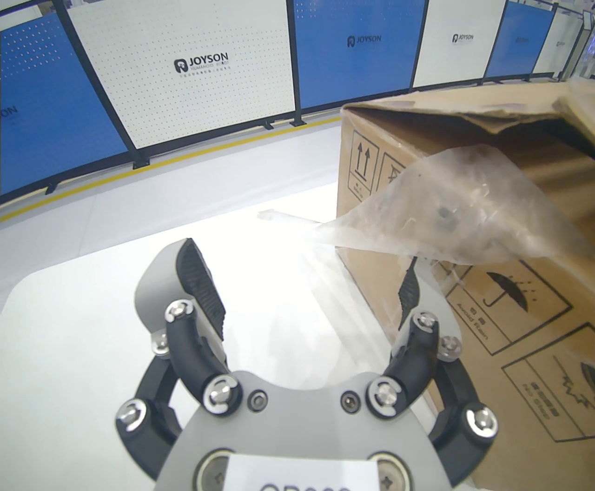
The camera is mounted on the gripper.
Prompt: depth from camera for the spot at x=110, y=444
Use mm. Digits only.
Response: 160

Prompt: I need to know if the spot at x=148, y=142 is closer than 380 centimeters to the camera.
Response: yes

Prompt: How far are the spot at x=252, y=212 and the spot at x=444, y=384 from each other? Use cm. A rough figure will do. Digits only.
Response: 31

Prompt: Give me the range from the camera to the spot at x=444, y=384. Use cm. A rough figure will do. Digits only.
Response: 7

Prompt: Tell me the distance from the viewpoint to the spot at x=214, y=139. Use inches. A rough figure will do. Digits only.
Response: 79

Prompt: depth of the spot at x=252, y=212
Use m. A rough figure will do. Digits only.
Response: 0.34

